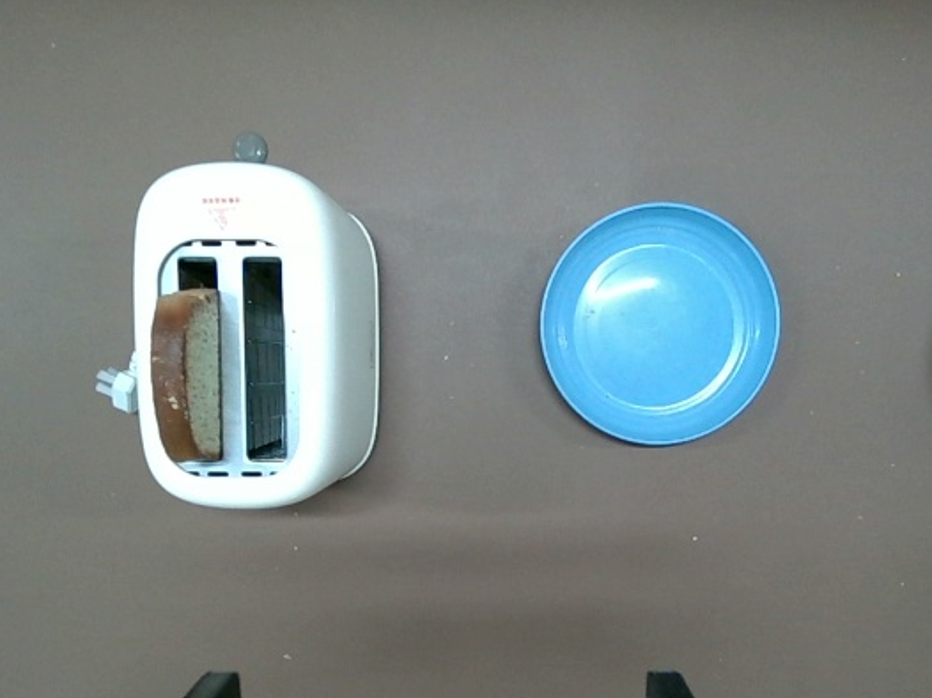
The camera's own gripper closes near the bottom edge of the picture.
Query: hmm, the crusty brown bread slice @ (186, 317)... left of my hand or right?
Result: left
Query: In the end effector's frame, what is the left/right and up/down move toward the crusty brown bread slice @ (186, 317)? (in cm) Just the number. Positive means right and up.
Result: [-16.3, 10.4]
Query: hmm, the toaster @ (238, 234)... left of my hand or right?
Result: left
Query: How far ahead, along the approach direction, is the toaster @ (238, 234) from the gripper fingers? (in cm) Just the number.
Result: 27.8
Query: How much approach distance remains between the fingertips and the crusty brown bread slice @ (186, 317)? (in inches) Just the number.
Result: 9.3
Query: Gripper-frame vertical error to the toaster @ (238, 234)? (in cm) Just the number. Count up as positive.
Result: 15.9
